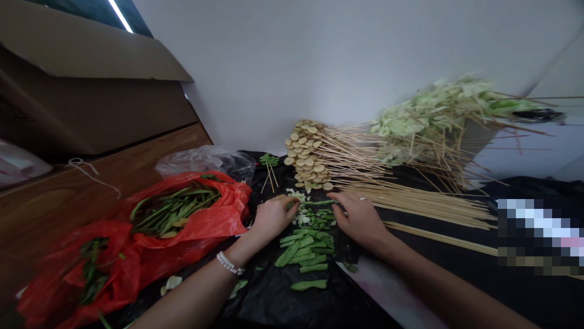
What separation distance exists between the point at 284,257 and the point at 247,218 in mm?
143

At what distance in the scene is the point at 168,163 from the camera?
0.445 m

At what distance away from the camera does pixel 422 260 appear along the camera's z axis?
205 mm

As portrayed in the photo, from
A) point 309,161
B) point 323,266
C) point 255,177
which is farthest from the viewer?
point 255,177

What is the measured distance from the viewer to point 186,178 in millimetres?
401

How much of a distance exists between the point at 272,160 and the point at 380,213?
0.420 meters

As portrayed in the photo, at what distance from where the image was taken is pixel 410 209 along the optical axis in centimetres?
35.5

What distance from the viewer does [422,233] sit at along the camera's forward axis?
29.3 centimetres

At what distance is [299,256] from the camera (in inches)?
10.83

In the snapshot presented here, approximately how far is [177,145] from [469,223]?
33.64 inches

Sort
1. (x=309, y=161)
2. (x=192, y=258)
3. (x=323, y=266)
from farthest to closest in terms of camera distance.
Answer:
(x=309, y=161) → (x=192, y=258) → (x=323, y=266)

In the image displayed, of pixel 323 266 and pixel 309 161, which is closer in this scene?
pixel 323 266

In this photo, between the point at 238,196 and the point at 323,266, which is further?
the point at 238,196

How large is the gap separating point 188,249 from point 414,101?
75.3 centimetres

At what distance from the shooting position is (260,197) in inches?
17.56

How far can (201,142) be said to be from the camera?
0.689 metres

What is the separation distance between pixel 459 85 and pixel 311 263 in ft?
2.188

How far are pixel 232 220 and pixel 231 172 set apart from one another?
287mm

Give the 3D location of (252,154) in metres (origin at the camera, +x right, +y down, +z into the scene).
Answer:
(-0.177, -0.063, 0.698)

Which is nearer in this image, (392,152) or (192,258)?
(192,258)

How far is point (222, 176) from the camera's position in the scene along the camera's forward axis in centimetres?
43.3

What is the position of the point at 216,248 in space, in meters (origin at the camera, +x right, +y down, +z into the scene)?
(-0.151, 0.220, 0.312)

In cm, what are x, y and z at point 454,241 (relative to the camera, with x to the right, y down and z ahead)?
(30.3, 18.9, 27.3)
